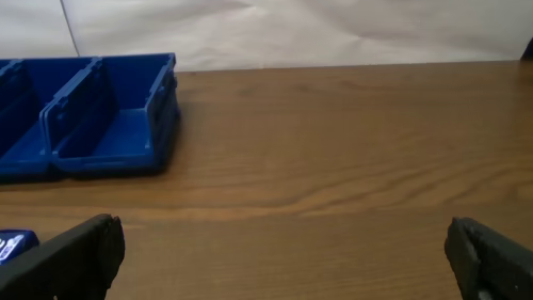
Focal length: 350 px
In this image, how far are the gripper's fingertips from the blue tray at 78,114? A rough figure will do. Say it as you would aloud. Fourteen inches
